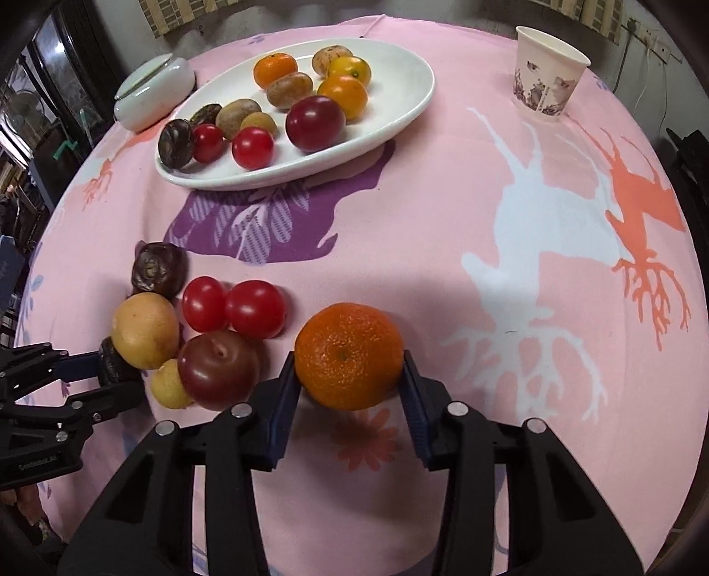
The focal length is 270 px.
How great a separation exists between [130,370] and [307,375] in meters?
0.118

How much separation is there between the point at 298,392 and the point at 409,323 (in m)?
0.063

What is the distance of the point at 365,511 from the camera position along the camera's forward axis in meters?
0.100

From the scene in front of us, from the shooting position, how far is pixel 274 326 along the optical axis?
0.409ft

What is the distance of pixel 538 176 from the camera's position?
14.9cm

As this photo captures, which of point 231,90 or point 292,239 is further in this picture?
point 231,90

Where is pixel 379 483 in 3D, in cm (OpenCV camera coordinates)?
(1.3, 9.2, 10.5)

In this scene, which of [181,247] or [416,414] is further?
[181,247]

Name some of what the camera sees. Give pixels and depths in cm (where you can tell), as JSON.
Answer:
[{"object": "paper cup", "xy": [547, 80]}, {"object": "white oval plate", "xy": [399, 111]}, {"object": "orange mandarin", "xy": [349, 355], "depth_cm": 9.7}, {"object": "white lidded ceramic jar", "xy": [155, 91]}]

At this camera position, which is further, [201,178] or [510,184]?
[201,178]

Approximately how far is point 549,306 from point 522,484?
0.341 ft

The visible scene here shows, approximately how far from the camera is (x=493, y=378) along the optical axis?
0.378 ft

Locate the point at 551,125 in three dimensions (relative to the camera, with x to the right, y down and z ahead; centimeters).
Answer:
(18.5, -15.2, 16.6)

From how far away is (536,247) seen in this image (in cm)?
13.3

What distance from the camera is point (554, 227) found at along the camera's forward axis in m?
0.135

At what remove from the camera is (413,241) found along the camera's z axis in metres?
0.147

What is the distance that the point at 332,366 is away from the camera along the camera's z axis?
0.318 feet

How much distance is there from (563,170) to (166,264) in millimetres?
291
